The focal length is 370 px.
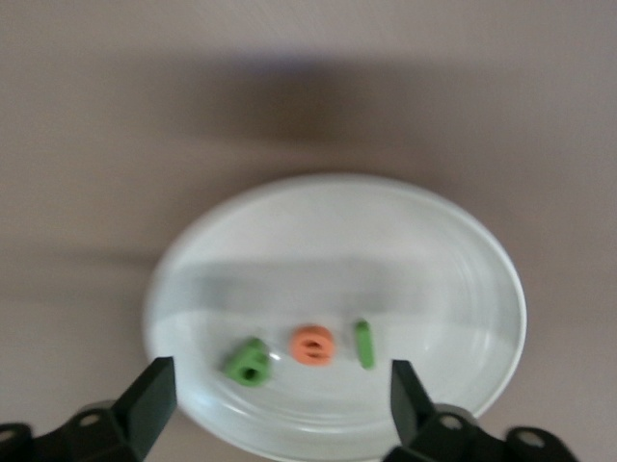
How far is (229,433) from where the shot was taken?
23.6 cm

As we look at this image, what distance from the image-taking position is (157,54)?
0.514 ft

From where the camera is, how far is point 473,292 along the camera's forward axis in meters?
0.199

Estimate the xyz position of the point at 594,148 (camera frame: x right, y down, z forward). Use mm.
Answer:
(134, -40, 174)

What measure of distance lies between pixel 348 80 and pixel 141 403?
0.147 metres

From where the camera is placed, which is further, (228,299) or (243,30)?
(228,299)

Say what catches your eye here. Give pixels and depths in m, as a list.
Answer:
- beige plate [338, 308]: 0.212 m

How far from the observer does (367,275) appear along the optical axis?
20.2 cm

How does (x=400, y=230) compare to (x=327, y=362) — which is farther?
(x=327, y=362)

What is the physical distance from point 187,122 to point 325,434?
0.212m

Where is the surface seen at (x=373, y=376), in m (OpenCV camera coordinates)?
(0.040, 0.091, 0.235)

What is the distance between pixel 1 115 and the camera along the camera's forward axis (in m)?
0.168

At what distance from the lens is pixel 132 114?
16.8cm

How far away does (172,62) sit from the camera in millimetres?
158

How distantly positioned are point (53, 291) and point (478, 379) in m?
0.252

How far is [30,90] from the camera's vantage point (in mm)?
163

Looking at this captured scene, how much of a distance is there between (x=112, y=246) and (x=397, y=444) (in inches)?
8.37

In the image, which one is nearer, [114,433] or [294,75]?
[114,433]
